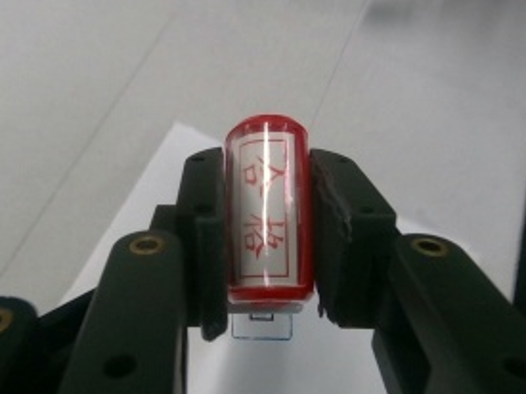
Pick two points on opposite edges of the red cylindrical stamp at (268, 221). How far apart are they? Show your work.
Physical size ≈ 4.8 cm
Opposite edges: (265, 115), (272, 304)
Size in the image = √((272 - 265)² + (304 - 115)²) = 189 px
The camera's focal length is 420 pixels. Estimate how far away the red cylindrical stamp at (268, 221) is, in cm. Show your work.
Distance from the camera = focal length · physical size / size in the image = 420 · 4.8 / 189 = 10.7 cm
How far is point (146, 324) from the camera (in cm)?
6.0
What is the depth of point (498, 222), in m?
0.193
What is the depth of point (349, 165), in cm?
10.4
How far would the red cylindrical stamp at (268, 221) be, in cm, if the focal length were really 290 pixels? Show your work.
Distance from the camera = focal length · physical size / size in the image = 290 · 4.8 / 189 = 7.4 cm
